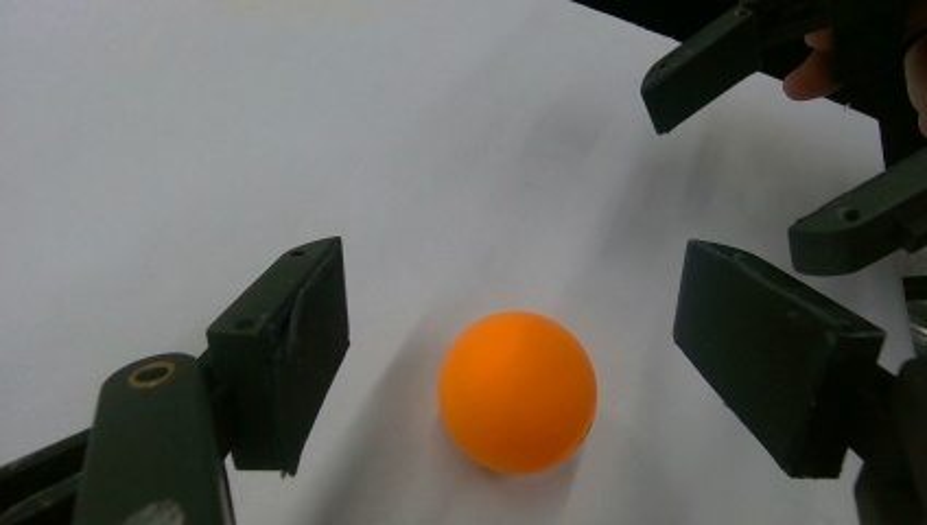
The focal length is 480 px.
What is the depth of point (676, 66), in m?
0.158
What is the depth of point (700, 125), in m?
0.244
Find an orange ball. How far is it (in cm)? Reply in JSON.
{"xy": [519, 392], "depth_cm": 10.6}
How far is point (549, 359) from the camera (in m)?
0.111
